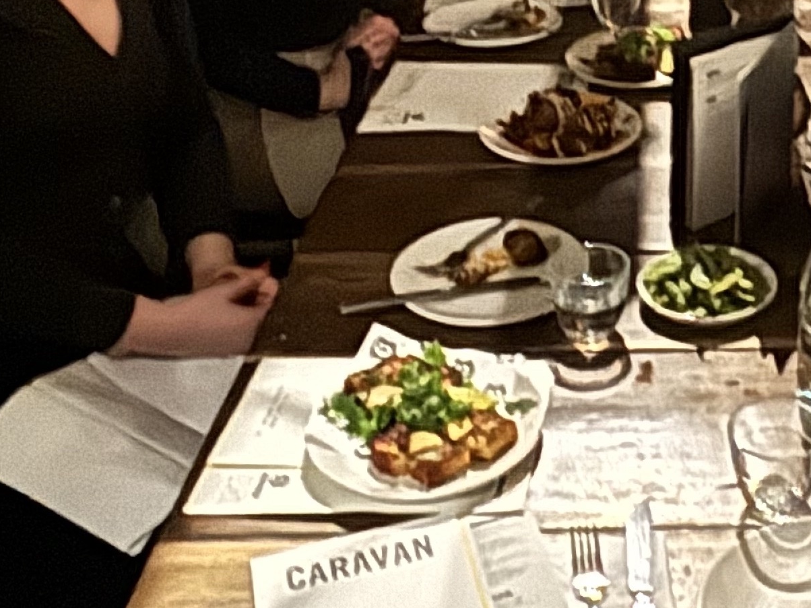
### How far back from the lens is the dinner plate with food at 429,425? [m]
1.758 m

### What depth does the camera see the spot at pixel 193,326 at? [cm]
226.4 cm

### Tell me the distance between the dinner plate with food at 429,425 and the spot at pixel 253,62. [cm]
123.6 cm

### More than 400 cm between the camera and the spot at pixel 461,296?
no

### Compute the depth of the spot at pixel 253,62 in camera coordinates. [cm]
288.6 cm

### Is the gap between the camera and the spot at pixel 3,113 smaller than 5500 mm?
yes

